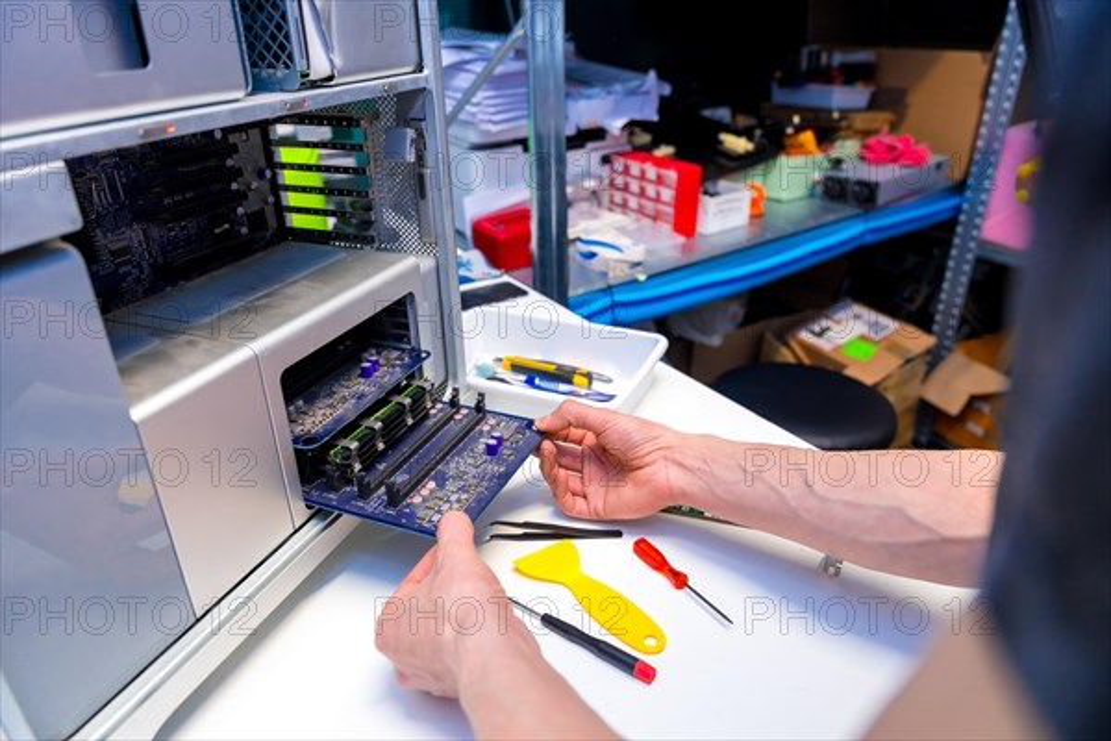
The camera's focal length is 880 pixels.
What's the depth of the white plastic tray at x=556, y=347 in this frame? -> About 1.065 m
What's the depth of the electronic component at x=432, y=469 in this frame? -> About 0.724 m
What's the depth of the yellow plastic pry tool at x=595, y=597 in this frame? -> About 0.707 m
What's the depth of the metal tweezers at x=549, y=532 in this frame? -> About 0.778 m
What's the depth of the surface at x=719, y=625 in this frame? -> About 0.688 m
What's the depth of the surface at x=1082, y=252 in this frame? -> About 0.320 m
